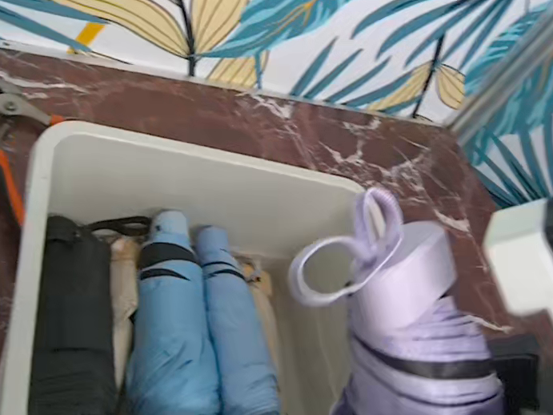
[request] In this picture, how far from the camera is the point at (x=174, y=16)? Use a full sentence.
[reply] The camera sees the point at (x=174, y=16) at a depth of 64.9 cm.
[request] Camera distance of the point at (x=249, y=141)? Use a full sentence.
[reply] From where the picture was taken, the point at (x=249, y=141) is about 69.0 cm away.
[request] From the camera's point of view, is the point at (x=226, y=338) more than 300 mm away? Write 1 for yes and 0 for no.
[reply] 1
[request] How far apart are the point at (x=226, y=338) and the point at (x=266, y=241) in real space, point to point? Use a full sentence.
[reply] The vector from the point at (x=226, y=338) to the point at (x=266, y=241) has a length of 13.0 cm.
